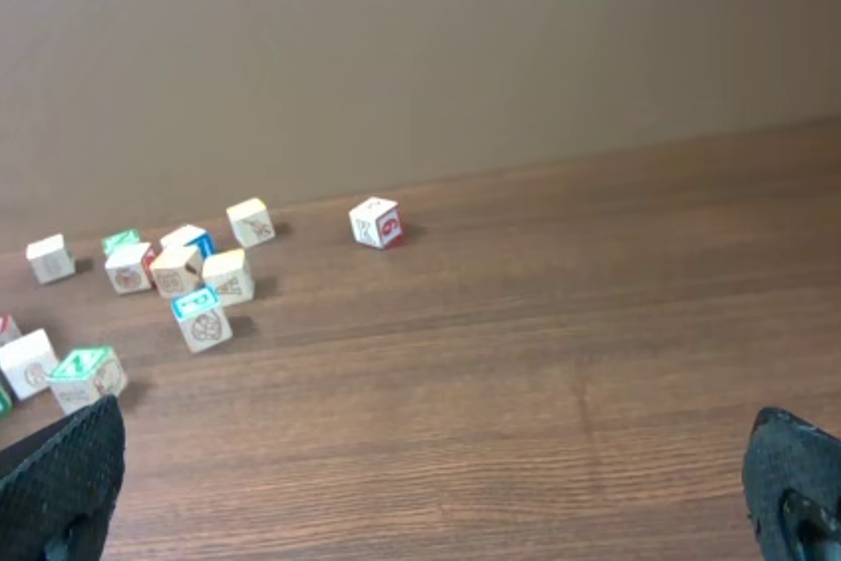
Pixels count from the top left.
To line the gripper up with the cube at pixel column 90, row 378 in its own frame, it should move 214 millimetres left and 192 millimetres down.
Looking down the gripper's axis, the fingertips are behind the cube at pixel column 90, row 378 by 241 millimetres.
